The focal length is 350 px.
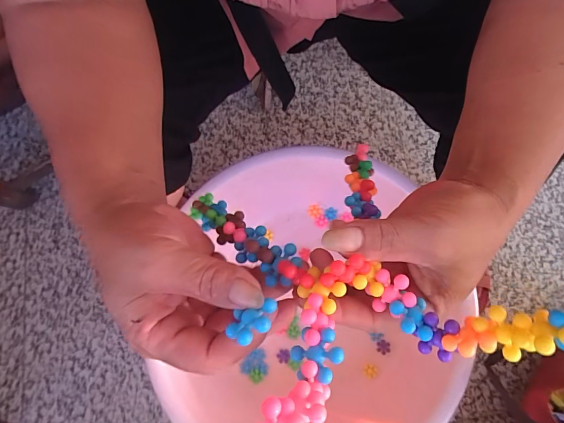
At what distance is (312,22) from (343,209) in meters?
0.385

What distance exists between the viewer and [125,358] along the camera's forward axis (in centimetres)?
70.0

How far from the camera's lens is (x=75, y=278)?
74.8 cm

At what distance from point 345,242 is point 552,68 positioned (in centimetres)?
18.5

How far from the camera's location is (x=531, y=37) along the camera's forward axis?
8.84 inches

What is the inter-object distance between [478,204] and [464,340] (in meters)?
0.074

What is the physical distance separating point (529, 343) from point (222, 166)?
68.8cm

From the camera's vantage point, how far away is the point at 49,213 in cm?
78.5

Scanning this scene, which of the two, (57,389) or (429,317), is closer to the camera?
(429,317)

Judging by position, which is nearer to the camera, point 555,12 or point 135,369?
point 555,12

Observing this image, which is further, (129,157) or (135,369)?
(135,369)

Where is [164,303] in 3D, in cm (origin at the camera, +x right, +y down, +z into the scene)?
(-6.0, 4.7, 18.9)

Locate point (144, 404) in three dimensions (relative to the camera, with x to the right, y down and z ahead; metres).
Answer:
(-0.249, 0.357, 0.680)

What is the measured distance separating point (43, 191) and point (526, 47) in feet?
2.878

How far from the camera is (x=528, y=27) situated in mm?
228

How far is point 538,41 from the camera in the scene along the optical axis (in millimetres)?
221

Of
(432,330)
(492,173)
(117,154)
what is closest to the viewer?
(432,330)

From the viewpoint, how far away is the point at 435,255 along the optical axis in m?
0.178

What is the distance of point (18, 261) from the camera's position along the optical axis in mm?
768

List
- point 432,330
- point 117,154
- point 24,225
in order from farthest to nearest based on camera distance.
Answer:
point 24,225 → point 117,154 → point 432,330

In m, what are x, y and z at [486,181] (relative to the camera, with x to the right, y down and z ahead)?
(0.123, -0.018, 0.203)

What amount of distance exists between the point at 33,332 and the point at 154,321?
27.87 inches

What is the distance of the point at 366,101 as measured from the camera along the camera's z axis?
0.766 meters
